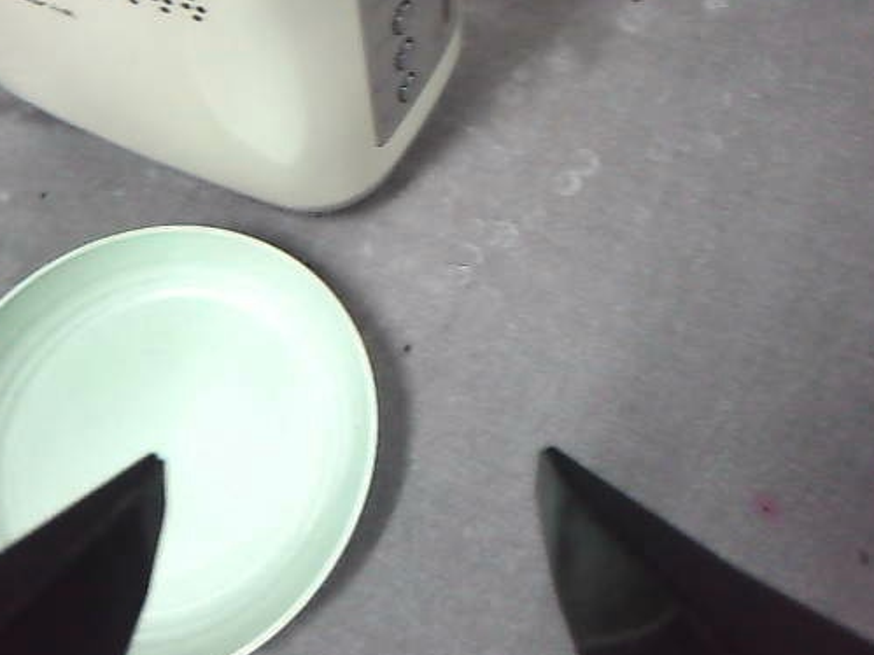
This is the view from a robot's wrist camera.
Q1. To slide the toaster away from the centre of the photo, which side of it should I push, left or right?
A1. Right

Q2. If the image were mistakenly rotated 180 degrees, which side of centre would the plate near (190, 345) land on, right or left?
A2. Right

